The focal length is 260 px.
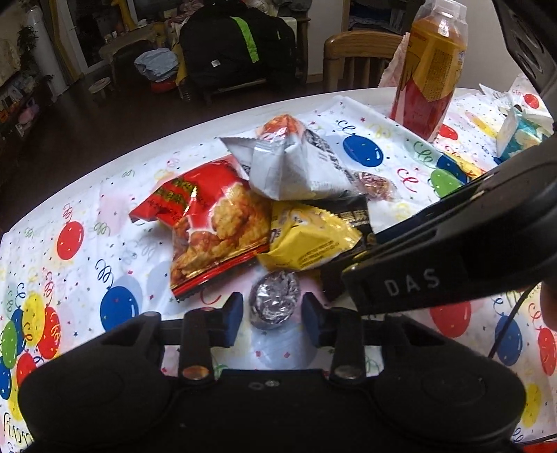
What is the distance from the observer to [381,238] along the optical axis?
0.541ft

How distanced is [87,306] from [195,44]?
1.547 m

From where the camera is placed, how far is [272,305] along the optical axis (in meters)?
0.144

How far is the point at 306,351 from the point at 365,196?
12.1 cm

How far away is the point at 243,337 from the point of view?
0.163 m

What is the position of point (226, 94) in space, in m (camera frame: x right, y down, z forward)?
(-0.341, -1.038, 1.666)

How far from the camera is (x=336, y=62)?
0.523 meters

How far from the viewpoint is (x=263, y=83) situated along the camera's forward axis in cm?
159.8

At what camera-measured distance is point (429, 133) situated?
0.248 meters

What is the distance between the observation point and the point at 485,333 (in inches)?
5.80

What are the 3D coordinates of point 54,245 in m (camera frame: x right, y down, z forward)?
(-0.235, 0.009, 0.205)

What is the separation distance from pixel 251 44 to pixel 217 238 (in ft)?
5.282

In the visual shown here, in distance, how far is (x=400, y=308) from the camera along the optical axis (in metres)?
0.073

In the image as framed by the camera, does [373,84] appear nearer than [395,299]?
No

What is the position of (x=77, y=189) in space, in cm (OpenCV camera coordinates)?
(-24.1, -5.9, 24.8)

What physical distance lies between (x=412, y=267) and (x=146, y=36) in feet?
10.848

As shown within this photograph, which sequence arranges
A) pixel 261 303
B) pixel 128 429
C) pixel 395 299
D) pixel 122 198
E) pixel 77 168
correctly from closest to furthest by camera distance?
1. pixel 128 429
2. pixel 395 299
3. pixel 261 303
4. pixel 122 198
5. pixel 77 168

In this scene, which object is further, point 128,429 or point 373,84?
point 373,84

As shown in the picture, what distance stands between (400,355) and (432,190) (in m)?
0.217

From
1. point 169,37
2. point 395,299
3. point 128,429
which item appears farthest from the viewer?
point 169,37

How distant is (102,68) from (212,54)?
10.324 feet

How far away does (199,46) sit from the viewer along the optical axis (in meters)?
1.157

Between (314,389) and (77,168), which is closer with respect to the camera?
(314,389)
